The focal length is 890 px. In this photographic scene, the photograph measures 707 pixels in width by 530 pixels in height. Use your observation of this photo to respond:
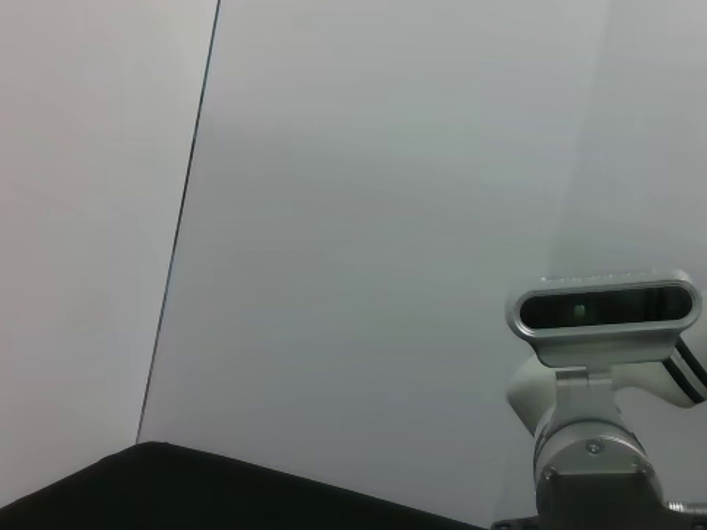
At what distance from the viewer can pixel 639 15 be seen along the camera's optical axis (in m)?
0.846

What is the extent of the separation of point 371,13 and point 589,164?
0.834ft

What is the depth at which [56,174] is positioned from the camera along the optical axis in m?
0.707

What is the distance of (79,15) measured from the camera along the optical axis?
698mm

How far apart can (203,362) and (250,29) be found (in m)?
0.331

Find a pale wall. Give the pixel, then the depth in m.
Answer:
(402, 199), 0.873 m

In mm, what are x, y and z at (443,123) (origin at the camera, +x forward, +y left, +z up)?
(865, -87, 137)

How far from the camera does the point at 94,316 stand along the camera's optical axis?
2.604 ft

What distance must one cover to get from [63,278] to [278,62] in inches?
11.64

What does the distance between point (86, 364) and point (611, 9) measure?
1.919 ft

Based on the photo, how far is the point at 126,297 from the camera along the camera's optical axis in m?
0.833

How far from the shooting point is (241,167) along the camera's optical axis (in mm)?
882

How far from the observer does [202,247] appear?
2.921ft

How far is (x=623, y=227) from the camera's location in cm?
85.9

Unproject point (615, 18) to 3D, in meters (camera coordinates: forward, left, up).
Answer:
(0.848, -0.248, 0.233)
